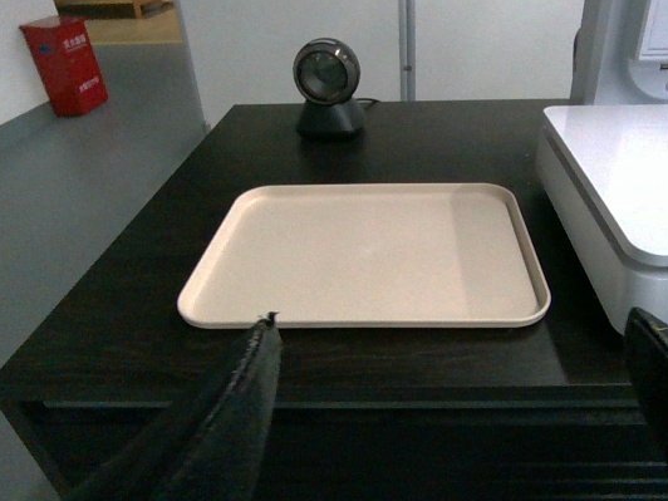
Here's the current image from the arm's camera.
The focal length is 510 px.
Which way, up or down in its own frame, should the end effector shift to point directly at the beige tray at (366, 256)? down
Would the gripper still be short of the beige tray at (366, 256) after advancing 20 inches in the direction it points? no
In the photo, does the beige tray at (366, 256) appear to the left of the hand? yes
